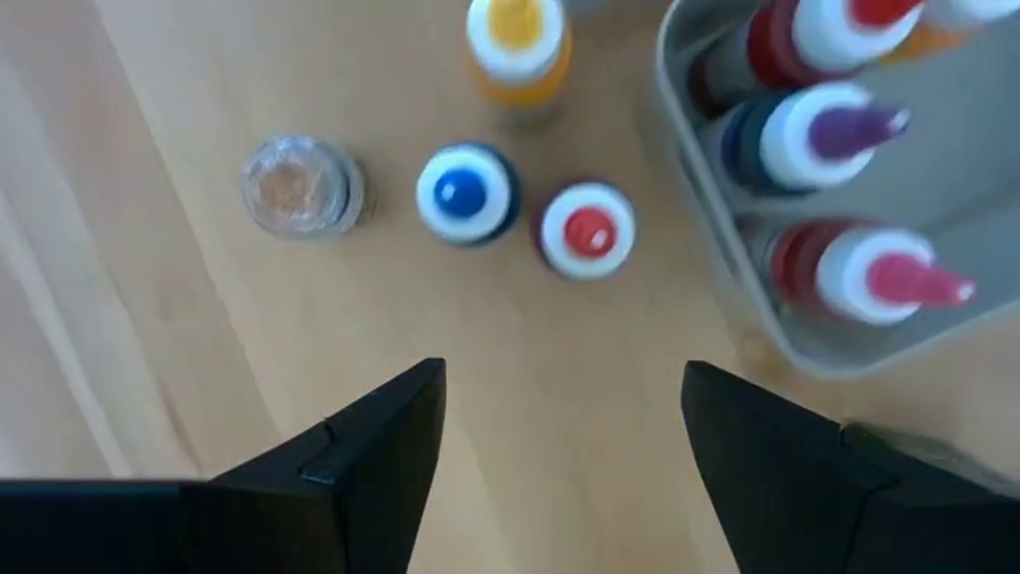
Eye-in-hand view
| the round white cap located at 590,262 range from camera | 6.0 inches |
| width of the round white cap located at 590,262 in scene | 1.1 inches |
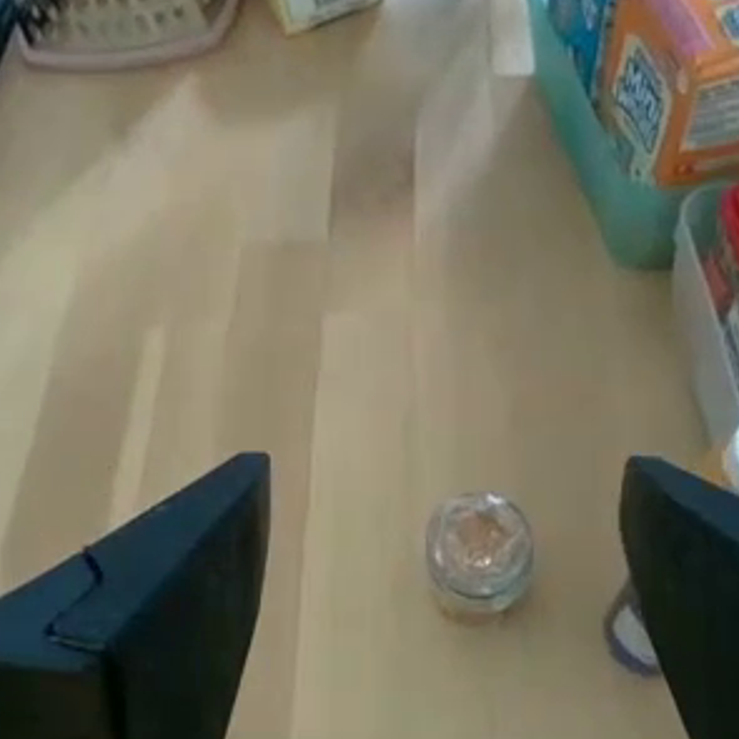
| the tiny jar located at 479,537 range from camera | 11.6 inches |
| width of the tiny jar located at 479,537 in scene | 1.5 inches |
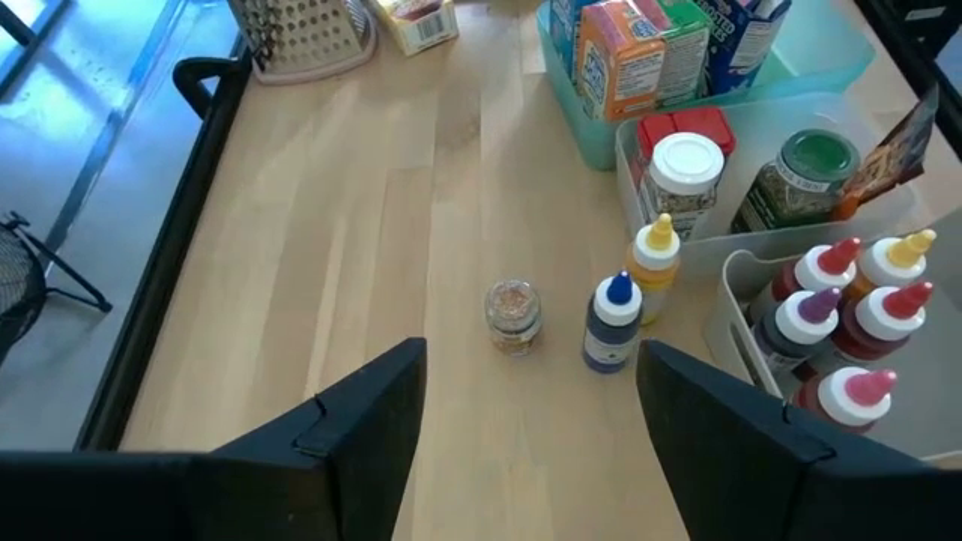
| the tiny jar located at 513,302 range from camera | 13.3 inches |
